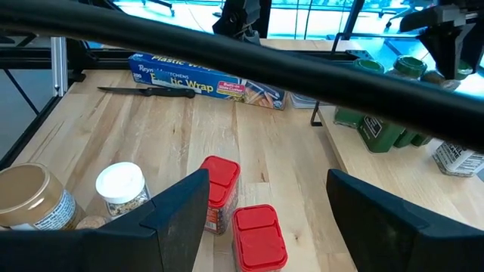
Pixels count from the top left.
Test item: indicate whether the lid at [119, 181] is located left or right of the gripper. Left.
Which direction, left or right, aligns the end effector with the tan-lidded jar at [39, 208]? Left.
In the wrist-mounted camera's picture, how far above or below the tool's aim does the lid at [119, 181] appear? Down 2.9 inches.
Project the fingertip-to-lid at [119, 181] vector onto the approach axis: how long is it? 4.8 inches.
How far ahead of the fingertips, along the gripper's axis, is the tan-lidded jar at [39, 208]? 3.9 inches.
